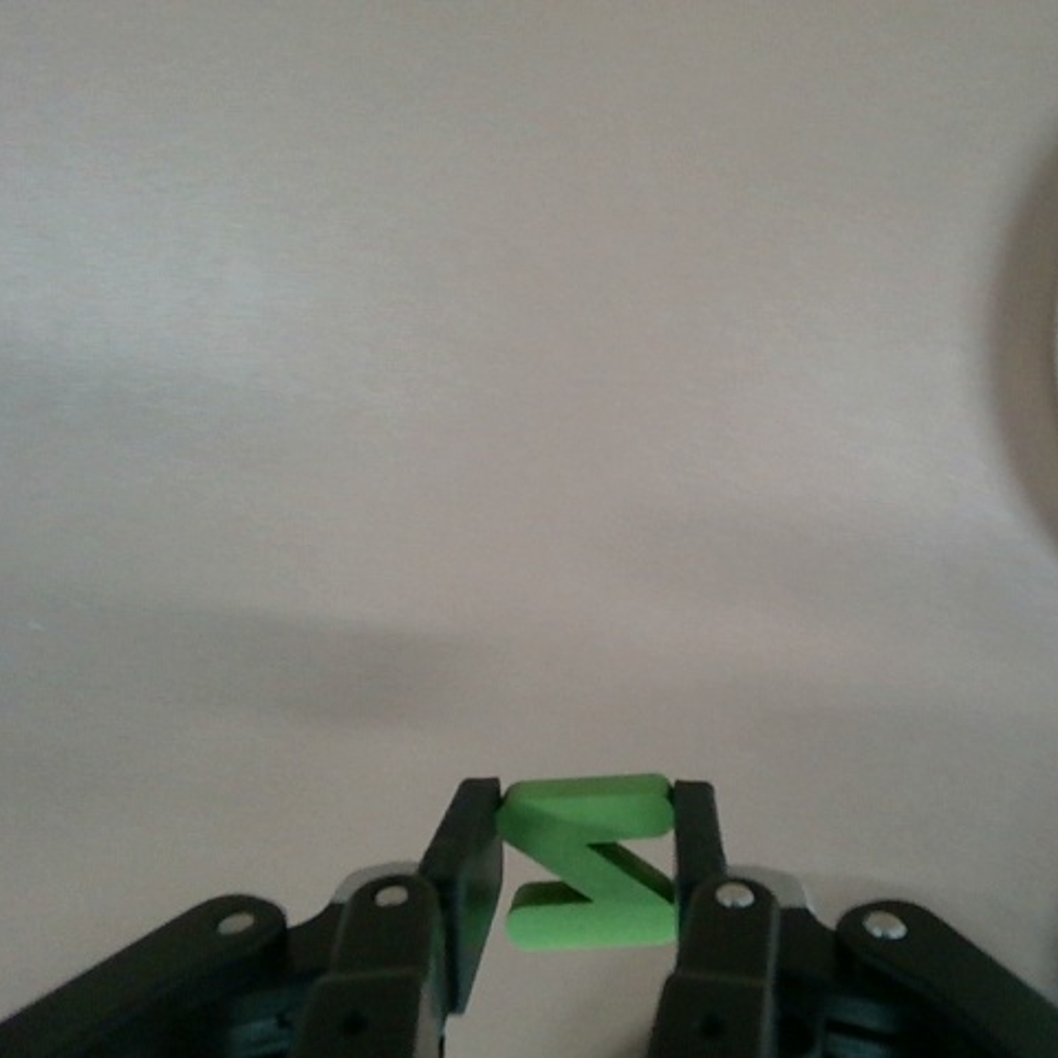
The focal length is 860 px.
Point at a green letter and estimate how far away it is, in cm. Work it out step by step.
Location: (587, 862)
Opposite edges: (583, 780), (592, 947)
Size in pixels = sqrt((592 - 583)**2 + (947 - 780)**2) = 167 px
Actual size ~ 2.9 cm
Depth = focal length * actual size / size in pixels = 860 * 2.9 / 167 = 14.9 cm
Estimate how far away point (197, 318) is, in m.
0.258
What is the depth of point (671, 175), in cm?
26.2
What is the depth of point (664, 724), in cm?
28.4
